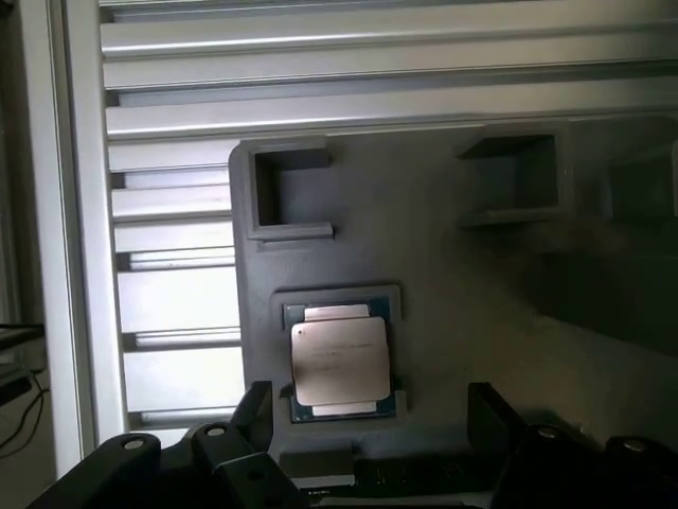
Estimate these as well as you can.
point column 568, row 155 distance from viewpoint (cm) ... 15.6
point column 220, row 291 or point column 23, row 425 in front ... point column 220, row 291
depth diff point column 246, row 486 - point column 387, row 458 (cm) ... -12.0
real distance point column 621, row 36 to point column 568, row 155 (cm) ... 9.3
